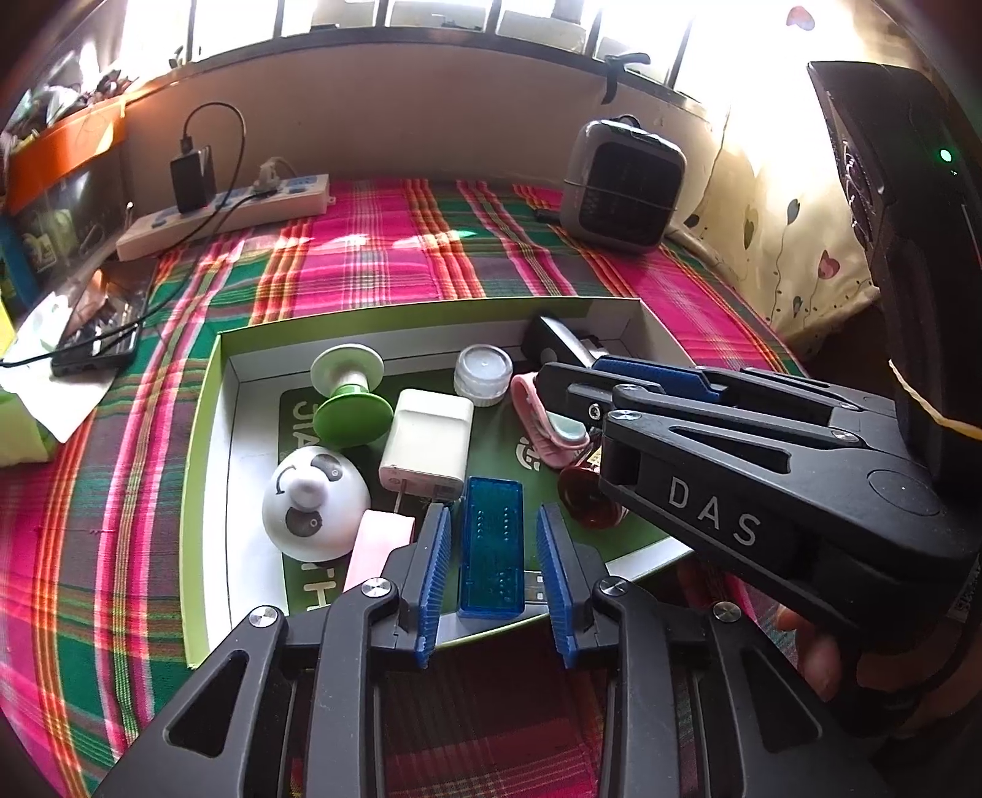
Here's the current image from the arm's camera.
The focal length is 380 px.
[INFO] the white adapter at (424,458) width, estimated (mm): 31
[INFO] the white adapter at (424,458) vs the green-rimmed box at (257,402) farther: green-rimmed box
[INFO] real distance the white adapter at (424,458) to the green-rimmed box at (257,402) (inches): 4
